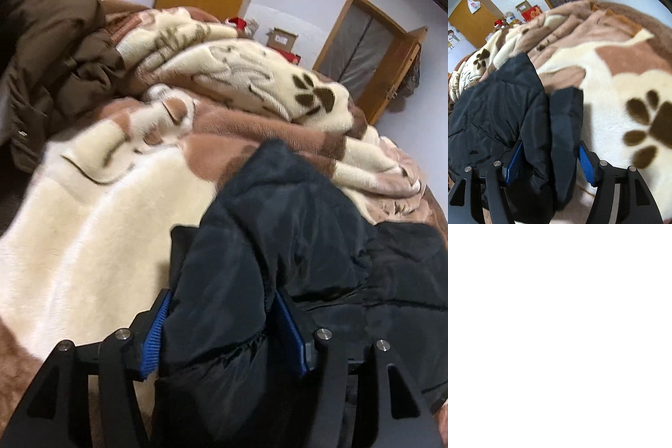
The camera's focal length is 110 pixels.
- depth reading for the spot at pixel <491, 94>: 134 mm.
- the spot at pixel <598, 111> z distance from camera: 157 mm.
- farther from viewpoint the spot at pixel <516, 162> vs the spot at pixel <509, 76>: The spot at pixel <509, 76>.
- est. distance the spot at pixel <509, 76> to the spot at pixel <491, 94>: 38 mm.
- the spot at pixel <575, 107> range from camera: 123 mm.
